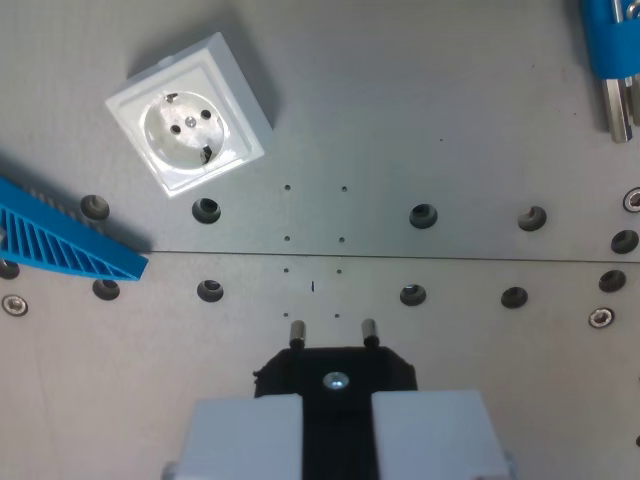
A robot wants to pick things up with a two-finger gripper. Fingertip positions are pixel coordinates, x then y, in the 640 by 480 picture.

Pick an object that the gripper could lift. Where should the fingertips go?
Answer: [[197, 22], [199, 189]]

